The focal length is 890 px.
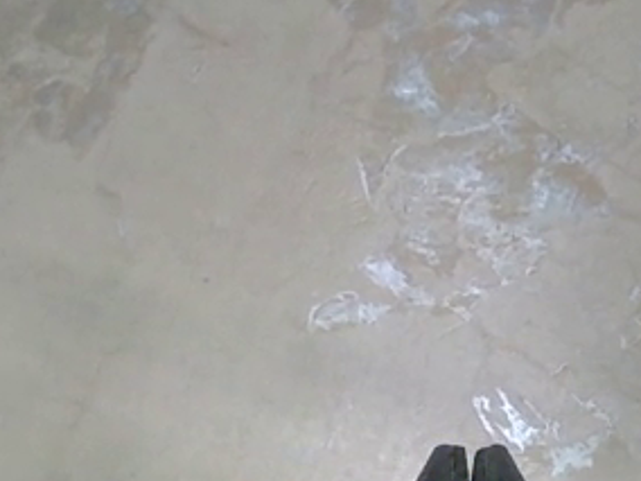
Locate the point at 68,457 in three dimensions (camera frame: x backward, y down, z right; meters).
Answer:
(-0.370, 0.088, -0.101)

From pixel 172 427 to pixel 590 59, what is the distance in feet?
0.675

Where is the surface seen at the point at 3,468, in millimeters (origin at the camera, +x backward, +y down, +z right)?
(-386, 96, -131)

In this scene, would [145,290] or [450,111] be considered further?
[145,290]

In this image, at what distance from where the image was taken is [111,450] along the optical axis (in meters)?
0.360

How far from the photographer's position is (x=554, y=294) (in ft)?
0.939

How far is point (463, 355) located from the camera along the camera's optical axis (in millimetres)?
296

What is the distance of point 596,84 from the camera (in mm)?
304

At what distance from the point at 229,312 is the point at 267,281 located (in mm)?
20

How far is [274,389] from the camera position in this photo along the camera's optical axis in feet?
1.084

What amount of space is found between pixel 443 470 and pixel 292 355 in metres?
0.209

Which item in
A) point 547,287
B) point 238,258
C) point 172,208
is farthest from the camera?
point 172,208

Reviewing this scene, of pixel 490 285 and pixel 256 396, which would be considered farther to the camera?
pixel 256 396

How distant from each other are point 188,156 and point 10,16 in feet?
0.488

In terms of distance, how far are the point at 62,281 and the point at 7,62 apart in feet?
0.414

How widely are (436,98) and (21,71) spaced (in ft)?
0.727

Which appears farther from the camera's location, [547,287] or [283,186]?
[283,186]

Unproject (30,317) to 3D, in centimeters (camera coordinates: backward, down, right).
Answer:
(-40.6, 3.4, -12.3)

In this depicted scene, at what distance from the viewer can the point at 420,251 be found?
0.318 meters

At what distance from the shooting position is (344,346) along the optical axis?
321 mm

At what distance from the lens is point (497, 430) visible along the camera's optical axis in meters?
0.281

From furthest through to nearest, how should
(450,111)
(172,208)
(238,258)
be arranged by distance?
(172,208) > (238,258) > (450,111)

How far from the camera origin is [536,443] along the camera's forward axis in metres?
0.272
